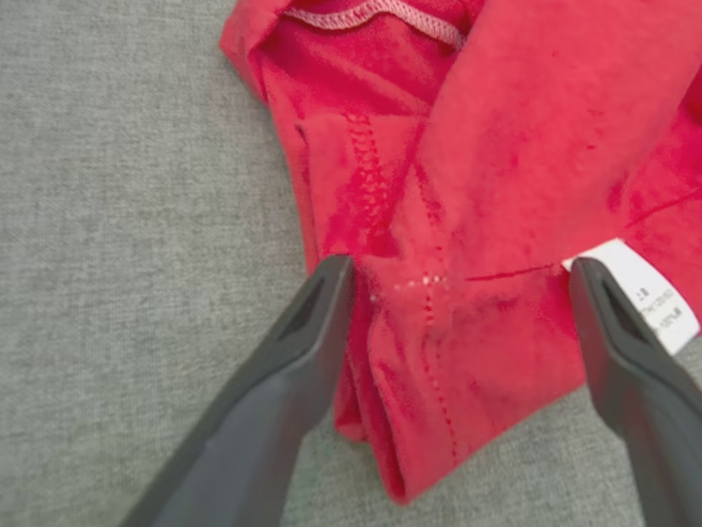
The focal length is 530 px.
- which farther the spot at (62, 507) or the spot at (449, 52): The spot at (449, 52)
- range to the spot at (66, 126): 5.5 in
- depth at the spot at (258, 81): 5.4 in
- depth of the spot at (13, 499): 4.0 in
